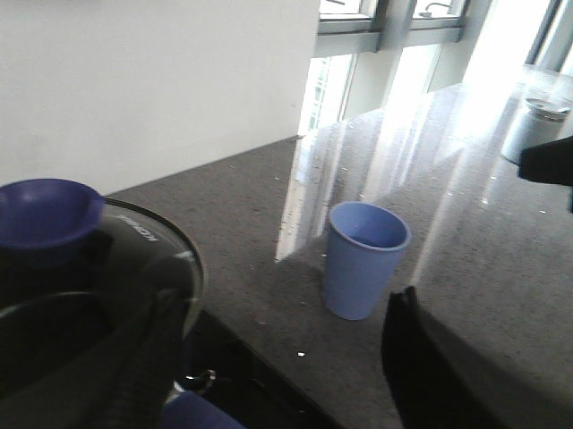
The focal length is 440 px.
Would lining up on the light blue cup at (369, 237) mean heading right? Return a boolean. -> true
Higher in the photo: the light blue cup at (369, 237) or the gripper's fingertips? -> the light blue cup at (369, 237)
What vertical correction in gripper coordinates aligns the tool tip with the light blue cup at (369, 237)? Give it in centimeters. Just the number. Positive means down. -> 14.1
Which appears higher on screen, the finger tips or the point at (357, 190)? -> the point at (357, 190)
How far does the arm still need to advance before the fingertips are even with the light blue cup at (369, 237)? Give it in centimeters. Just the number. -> 34.1
